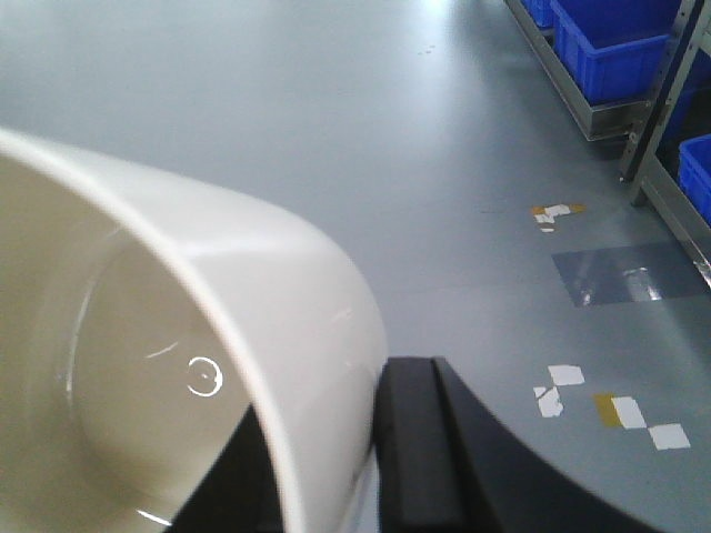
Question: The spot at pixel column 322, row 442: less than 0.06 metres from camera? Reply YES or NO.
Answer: NO

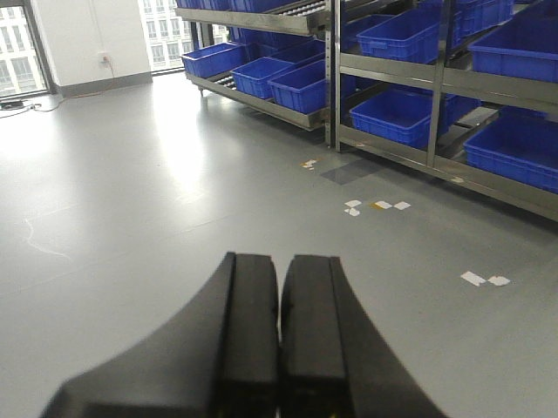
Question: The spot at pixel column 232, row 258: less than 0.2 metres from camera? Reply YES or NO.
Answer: YES

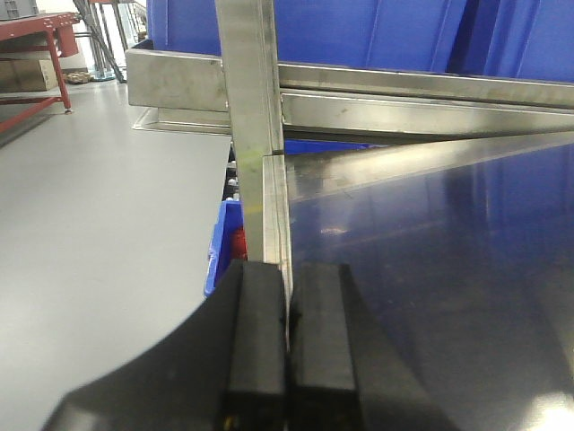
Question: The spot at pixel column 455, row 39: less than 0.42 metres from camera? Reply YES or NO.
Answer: NO

